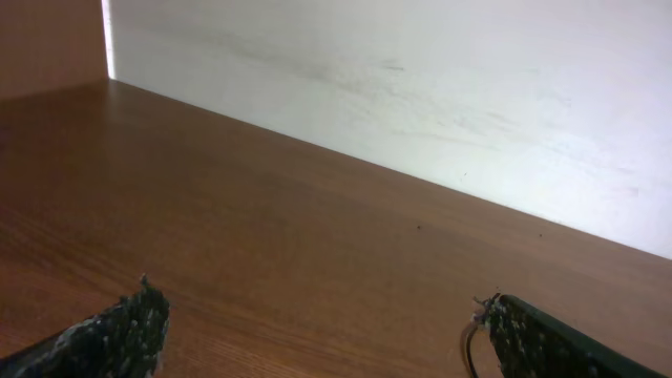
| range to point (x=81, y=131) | 0.464 m. |
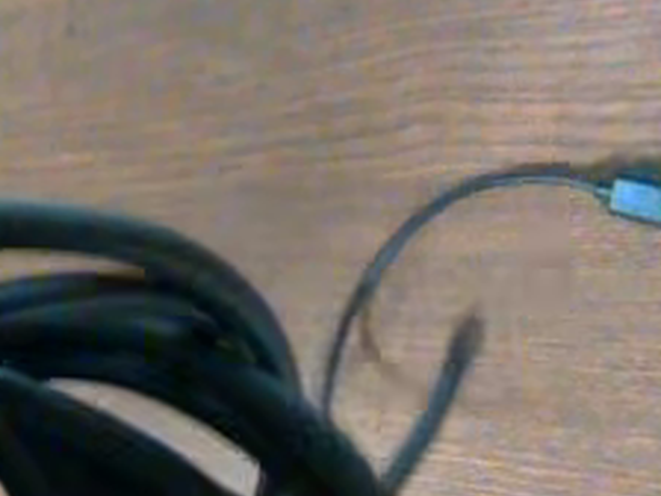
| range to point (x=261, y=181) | 0.379 m. |
